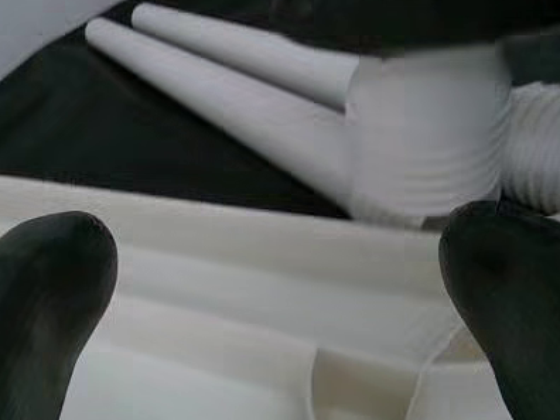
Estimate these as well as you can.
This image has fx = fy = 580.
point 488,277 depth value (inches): 3.5
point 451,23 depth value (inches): 4.5
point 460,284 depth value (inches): 3.8
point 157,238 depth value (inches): 9.3
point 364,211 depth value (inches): 8.2
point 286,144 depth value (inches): 10.2
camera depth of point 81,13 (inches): 20.4
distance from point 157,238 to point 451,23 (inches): 6.2
